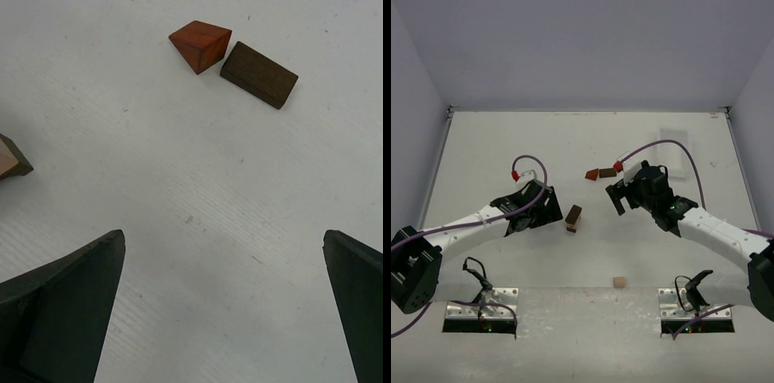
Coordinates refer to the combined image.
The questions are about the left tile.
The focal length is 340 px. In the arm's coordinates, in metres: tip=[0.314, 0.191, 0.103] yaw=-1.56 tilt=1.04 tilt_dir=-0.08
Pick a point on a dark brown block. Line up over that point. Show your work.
Dark brown block: pixel (260, 73)
Going straight down, the gripper lands at: (205, 234)
Offset right in the picture: about 0.041 m
Offset up in the picture: about 0.132 m
Picture right, in the arm's axes = (cos(yaw), sin(yaw)) = (cos(-1.56), sin(-1.56)) = (0.011, -1.000)
Picture up, in the arm's axes = (-sin(yaw), cos(yaw)) = (1.000, 0.011)
Move = offset right * picture right + offset up * picture up = 0.041 * (0.011, -1.000) + 0.132 * (1.000, 0.011) = (0.132, -0.040) m
Target = tip + move = (0.314, 0.191) + (0.132, -0.040) = (0.446, 0.151) m
Length of the move = sqrt(0.132^2 + (-0.040)^2) = 0.138 m
Already lined up (within 0.02 m)? 0.138 >= 0.02, so no
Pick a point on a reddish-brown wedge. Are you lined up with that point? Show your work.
Reddish-brown wedge: pixel (199, 45)
Going straight down, the gripper lands at: (205, 234)
Offset right in the picture: about -0.010 m
Offset up in the picture: about 0.137 m
Picture right, in the arm's axes = (cos(yaw), sin(yaw)) = (cos(-1.56), sin(-1.56)) = (0.011, -1.000)
Picture up, in the arm's axes = (-sin(yaw), cos(yaw)) = (1.000, 0.011)
Move = offset right * picture right + offset up * picture up = -0.010 * (0.011, -1.000) + 0.137 * (1.000, 0.011) = (0.137, 0.012) m
Target = tip + move = (0.314, 0.191) + (0.137, 0.012) = (0.451, 0.203) m
Length of the move = sqrt(0.137^2 + 0.012^2) = 0.138 m
Lined up (within 0.02 m)? 0.138 >= 0.02, so no
